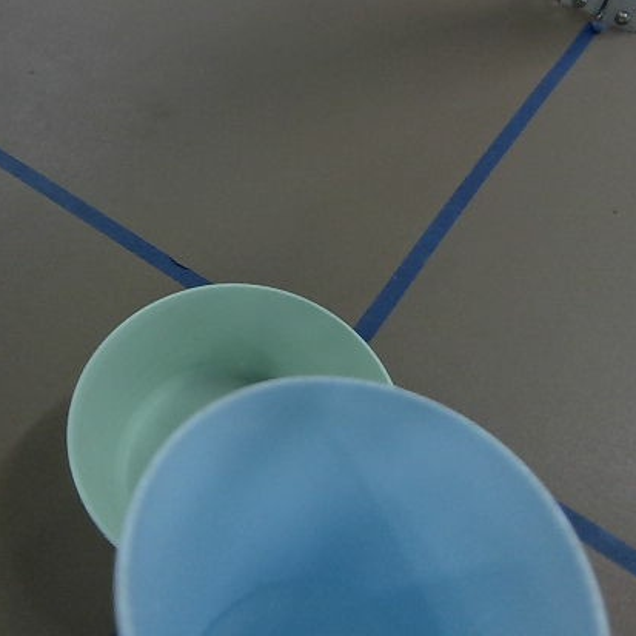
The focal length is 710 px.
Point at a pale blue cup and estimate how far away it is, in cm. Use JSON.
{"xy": [314, 505], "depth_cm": 15.7}
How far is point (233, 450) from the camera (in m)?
0.144
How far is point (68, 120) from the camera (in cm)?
42.5
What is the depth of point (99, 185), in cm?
39.3
